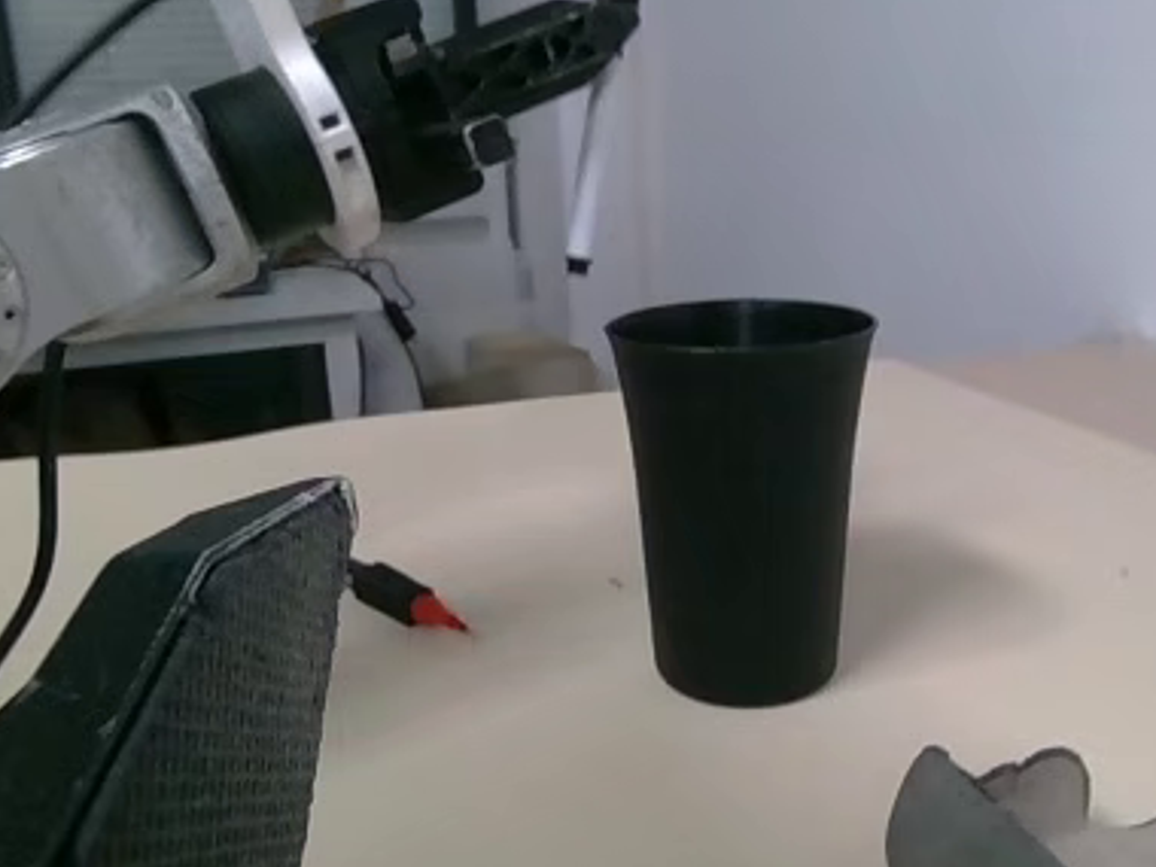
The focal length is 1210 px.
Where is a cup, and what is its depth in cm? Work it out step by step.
Location: (743, 600)
Opposite edges: (742, 302), (742, 707)
Span in the image = 707 − 302 = 405 px
Actual span ≈ 13.3 cm
Distance = focal length × actual span / span in the image = 1210 × 13.3 / 405 = 39.7 cm
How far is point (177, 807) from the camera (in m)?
0.07
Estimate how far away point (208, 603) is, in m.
0.07
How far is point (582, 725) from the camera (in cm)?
36.6
